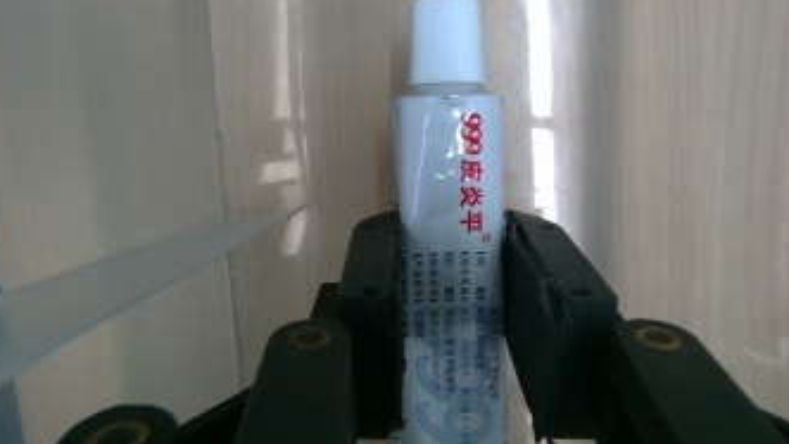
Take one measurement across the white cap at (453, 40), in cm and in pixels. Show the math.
True span ≈ 1.2 cm
Edges: (412, 40), (481, 40)
Span in pixels = 481 - 412 = 69 px
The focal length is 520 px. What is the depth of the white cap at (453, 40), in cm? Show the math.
Depth = focal length × true span / span in pixels = 520 × 1.2 / 69 = 9.0 cm
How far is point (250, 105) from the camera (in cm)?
12.4
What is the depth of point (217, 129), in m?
0.125
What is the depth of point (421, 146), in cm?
8.7
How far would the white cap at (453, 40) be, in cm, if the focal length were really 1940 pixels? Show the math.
Depth = focal length × true span / span in pixels = 1940 × 1.2 / 69 = 33.7 cm
